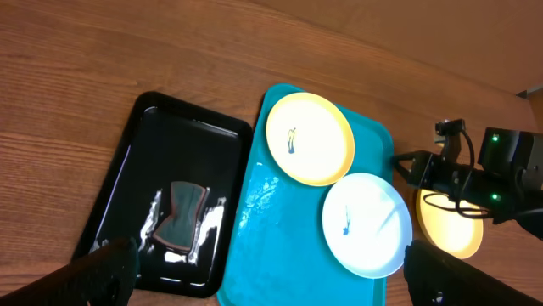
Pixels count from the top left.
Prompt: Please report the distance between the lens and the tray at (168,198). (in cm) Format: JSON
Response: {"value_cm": 41.7}

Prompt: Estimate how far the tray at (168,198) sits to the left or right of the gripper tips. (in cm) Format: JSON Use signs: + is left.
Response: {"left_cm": 15.7}

